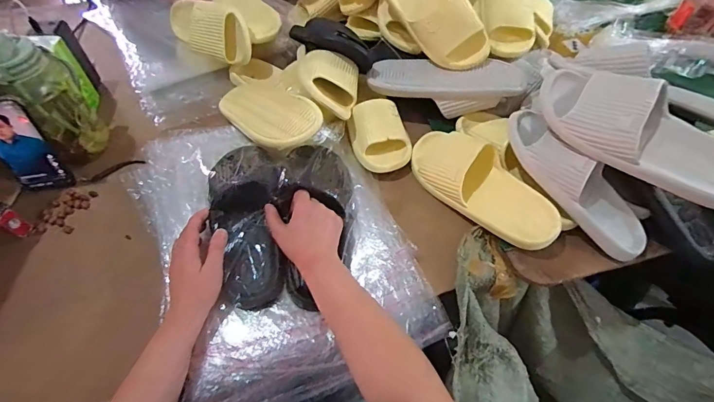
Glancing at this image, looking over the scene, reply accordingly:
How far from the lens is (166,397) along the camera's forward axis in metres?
0.432

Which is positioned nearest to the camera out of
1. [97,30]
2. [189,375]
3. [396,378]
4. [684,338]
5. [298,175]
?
[396,378]

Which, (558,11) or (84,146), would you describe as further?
(558,11)

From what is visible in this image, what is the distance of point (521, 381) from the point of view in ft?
1.802

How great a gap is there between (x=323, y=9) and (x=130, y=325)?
761 millimetres

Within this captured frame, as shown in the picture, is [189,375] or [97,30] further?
[97,30]

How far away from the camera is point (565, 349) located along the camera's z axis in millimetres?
746

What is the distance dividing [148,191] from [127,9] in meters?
0.548

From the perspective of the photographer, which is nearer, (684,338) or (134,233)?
(134,233)

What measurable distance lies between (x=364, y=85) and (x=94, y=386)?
0.605m

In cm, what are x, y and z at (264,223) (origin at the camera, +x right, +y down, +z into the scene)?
(-13.9, 3.3, 57.1)

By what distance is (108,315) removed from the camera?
20.14 inches

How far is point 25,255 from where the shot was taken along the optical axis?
1.887 ft

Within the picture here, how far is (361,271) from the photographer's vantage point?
1.775 feet

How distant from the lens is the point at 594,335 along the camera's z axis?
683 millimetres

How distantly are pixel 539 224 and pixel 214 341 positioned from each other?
0.477m

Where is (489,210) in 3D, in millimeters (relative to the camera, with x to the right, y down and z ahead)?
(205, 15, 589)

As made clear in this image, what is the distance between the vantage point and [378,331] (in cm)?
46.6

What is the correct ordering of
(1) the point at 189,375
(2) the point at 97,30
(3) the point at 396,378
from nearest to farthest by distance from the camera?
(3) the point at 396,378 → (1) the point at 189,375 → (2) the point at 97,30

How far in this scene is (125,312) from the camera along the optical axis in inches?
20.32

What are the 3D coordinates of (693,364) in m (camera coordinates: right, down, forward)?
(0.555, 0.269, 0.625)

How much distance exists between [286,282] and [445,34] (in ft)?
1.658

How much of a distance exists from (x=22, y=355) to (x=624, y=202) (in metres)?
0.858
